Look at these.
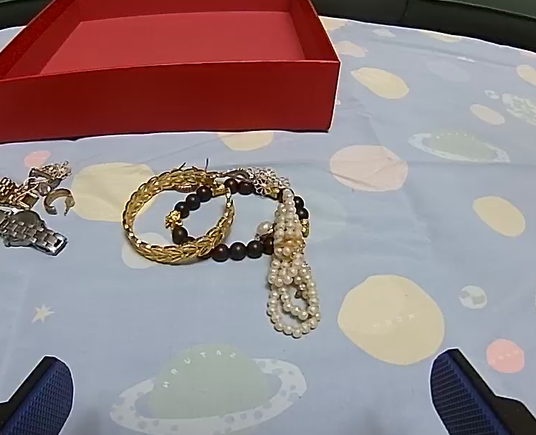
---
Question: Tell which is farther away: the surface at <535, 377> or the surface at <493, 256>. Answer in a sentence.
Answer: The surface at <493, 256> is the farther one.

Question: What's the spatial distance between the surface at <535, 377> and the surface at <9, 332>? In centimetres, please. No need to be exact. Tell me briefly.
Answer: About 24 centimetres.

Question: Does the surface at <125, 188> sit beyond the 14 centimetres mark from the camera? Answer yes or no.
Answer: Yes

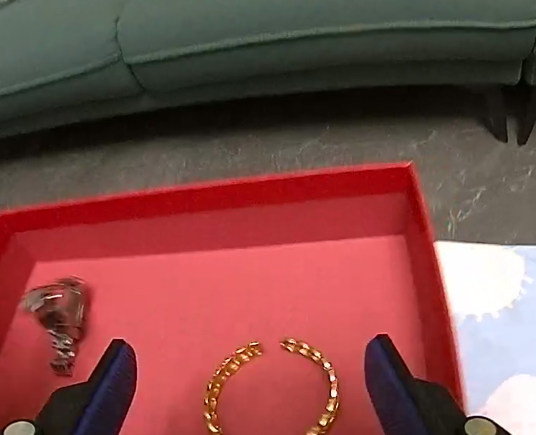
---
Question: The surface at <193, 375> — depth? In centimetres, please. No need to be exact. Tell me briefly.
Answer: Somewhere near 19 centimetres.

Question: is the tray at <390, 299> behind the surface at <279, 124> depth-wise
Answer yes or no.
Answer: No

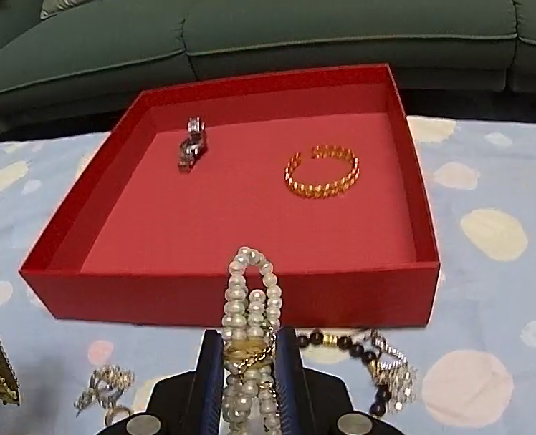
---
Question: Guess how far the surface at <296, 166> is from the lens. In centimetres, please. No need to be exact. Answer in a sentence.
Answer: The camera is 35 centimetres from the surface at <296, 166>.

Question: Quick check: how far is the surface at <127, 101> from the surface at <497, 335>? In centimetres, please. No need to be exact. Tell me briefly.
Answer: About 101 centimetres, straight-line.

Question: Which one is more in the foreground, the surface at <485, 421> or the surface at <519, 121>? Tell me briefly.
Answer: the surface at <485, 421>

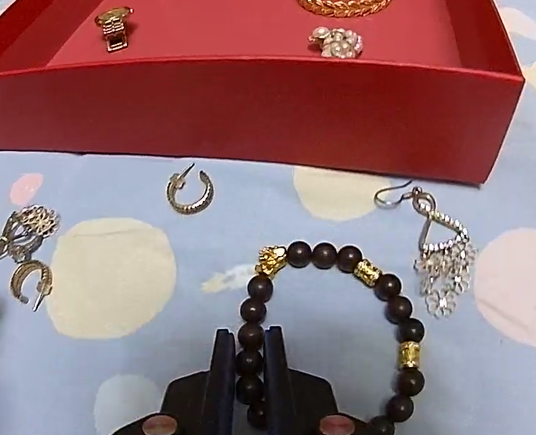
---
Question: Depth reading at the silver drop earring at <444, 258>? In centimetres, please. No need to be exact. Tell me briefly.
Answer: Around 14 centimetres.

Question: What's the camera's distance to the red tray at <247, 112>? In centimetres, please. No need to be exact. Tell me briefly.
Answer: Somewhere near 15 centimetres.

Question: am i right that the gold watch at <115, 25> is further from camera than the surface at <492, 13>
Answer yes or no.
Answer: Yes

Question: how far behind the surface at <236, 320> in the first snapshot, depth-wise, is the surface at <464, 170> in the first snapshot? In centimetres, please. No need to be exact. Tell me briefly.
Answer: Just about 8 centimetres.

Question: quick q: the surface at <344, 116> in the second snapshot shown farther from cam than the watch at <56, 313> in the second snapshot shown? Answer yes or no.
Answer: Yes

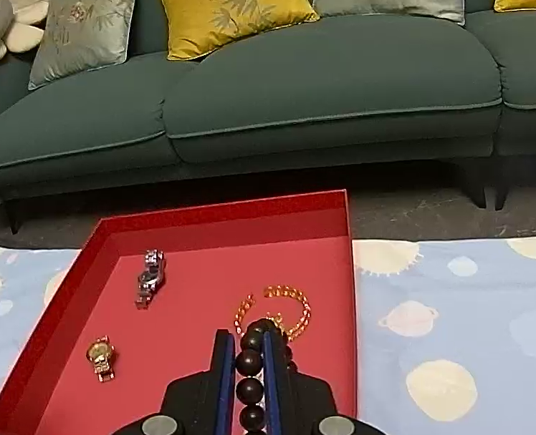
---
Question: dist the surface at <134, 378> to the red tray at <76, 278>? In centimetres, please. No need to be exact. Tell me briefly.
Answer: 11 centimetres or so.

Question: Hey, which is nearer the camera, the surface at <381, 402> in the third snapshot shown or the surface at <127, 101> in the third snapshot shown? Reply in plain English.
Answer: The surface at <381, 402> in the third snapshot shown, I think.

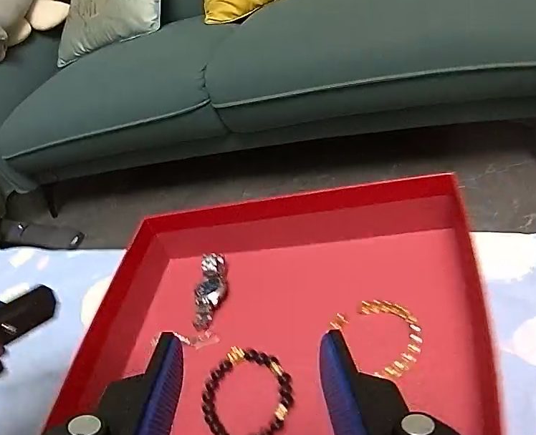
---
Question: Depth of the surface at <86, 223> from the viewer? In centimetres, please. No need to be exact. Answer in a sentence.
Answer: The depth is 126 centimetres.

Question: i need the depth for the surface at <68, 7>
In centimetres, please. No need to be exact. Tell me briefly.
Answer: About 127 centimetres from the camera.

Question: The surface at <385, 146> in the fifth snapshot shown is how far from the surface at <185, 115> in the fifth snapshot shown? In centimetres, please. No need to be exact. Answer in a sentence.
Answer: The distance is about 42 centimetres.

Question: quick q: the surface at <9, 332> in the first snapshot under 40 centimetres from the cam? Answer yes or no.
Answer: Yes

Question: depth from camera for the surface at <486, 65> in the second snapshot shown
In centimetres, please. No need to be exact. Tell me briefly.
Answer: About 64 centimetres from the camera.

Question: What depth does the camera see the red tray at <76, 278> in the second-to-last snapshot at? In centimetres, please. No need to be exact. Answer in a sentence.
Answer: The camera is 36 centimetres from the red tray at <76, 278> in the second-to-last snapshot.

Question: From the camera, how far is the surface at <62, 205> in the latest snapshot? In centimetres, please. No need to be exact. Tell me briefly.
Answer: Estimated at 139 centimetres.

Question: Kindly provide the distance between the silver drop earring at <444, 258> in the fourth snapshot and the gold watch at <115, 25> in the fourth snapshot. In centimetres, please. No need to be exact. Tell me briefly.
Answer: Looks like 21 centimetres.

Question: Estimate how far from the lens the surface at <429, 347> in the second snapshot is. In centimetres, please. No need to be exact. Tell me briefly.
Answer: Looks like 17 centimetres.

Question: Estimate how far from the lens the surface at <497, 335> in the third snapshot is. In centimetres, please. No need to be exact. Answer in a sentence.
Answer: Its depth is about 21 centimetres.

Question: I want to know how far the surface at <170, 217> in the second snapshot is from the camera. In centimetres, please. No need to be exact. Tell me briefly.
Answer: 23 centimetres or so.

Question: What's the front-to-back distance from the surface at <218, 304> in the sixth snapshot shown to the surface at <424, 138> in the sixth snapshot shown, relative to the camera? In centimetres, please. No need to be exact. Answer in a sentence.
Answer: That's about 73 centimetres.

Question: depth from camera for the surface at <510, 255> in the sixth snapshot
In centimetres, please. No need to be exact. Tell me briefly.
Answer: Somewhere near 26 centimetres.

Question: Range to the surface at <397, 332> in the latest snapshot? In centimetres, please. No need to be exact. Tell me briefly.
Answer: 25 centimetres from the camera.

